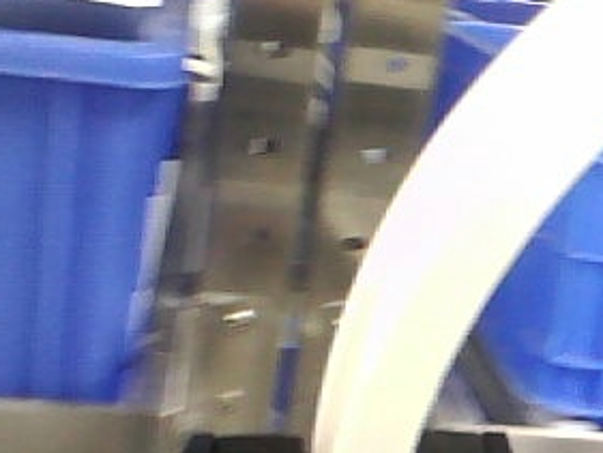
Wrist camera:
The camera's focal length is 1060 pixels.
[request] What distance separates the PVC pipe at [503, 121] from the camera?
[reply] 88 mm
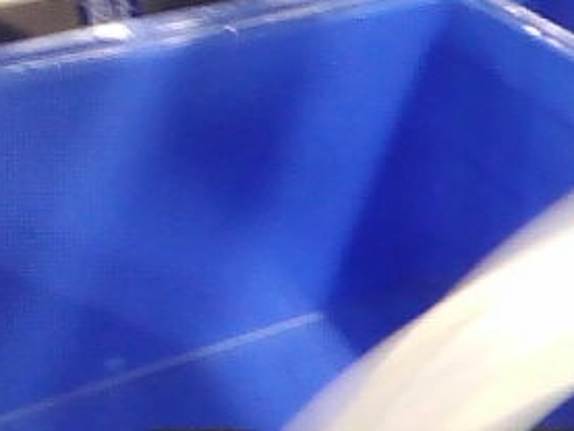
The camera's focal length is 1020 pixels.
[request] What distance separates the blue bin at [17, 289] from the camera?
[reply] 456 mm
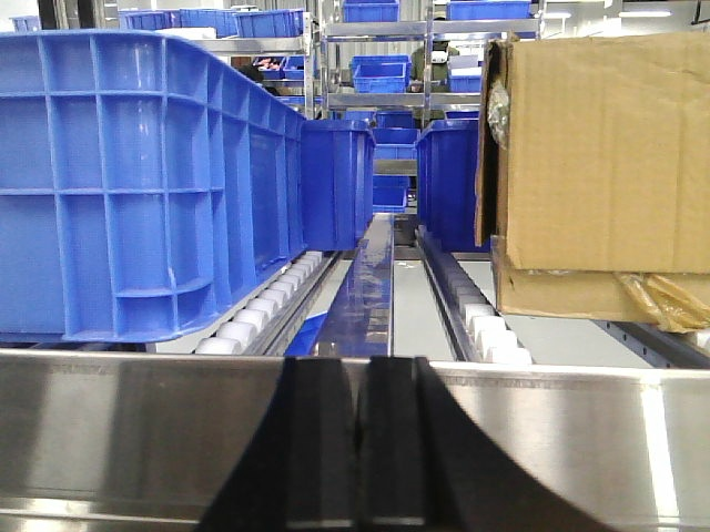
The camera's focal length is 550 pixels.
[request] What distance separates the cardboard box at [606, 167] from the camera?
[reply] 366 mm
